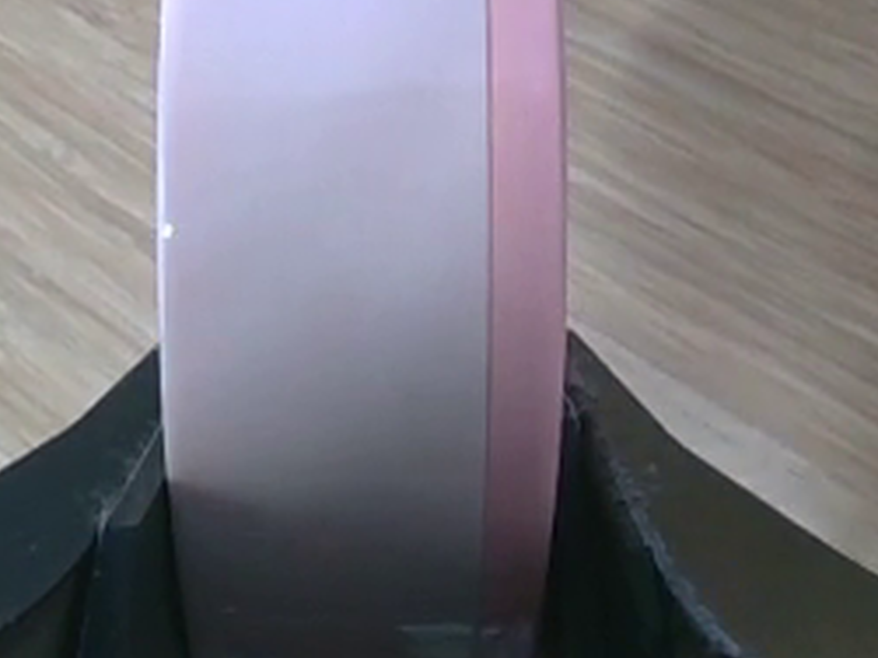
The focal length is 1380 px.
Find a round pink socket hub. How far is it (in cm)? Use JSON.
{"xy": [358, 204], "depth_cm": 9.1}
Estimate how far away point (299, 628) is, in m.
0.10
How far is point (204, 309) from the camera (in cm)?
9.2
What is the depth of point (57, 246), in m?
0.33
